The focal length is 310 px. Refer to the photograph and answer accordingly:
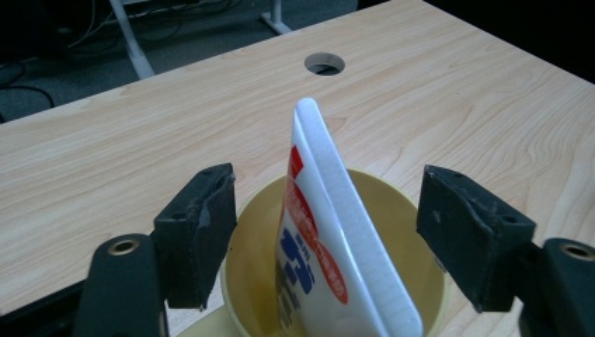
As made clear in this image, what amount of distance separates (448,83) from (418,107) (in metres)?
0.06

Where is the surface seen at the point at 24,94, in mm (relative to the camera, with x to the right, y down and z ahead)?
(-1120, -304, 1240)

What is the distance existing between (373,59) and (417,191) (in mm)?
198

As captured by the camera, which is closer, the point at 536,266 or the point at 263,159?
the point at 536,266

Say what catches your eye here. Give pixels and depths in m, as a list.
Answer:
- cup (390, 216): 0.145 m
- white tube (319, 246): 0.057 m

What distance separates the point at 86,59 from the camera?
4.586ft

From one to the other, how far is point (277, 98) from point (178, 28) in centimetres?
155.1

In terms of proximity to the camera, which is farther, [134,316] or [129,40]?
[129,40]

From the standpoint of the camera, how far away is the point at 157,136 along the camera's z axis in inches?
11.34

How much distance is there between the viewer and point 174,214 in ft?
0.23

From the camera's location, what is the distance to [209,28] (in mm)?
1610

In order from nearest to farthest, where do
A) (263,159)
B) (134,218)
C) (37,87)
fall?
1. (134,218)
2. (263,159)
3. (37,87)

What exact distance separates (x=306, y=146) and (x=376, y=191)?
0.296ft

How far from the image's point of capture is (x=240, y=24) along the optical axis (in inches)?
64.95

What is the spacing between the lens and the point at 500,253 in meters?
0.07

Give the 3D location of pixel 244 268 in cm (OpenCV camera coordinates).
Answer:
(-2.4, 4.5, 13.7)

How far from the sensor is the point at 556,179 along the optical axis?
10.76 inches

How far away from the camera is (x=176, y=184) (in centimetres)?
25.6
